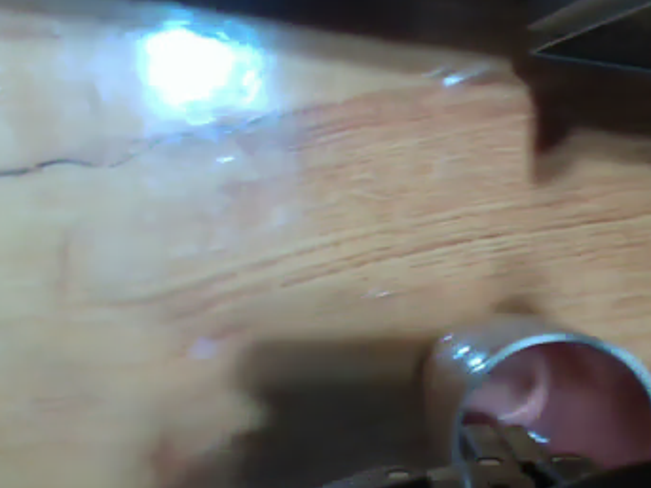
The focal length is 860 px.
> From the camera, how far is the spot at pixel (401, 293), in centimeters?
roughly 41cm
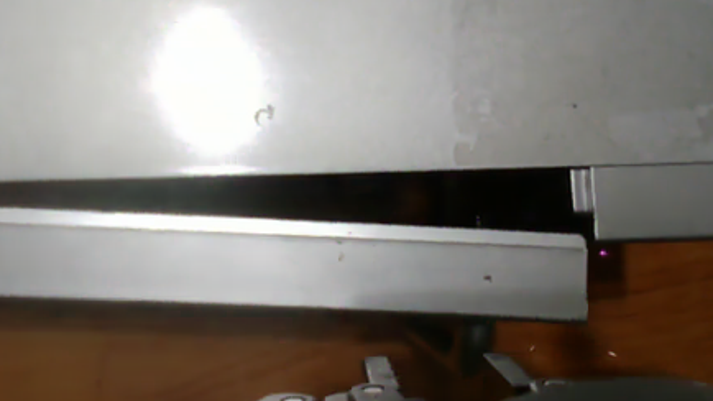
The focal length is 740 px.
> From the camera, how far is the spot at pixel (153, 239), in centimeters?
roughly 23cm
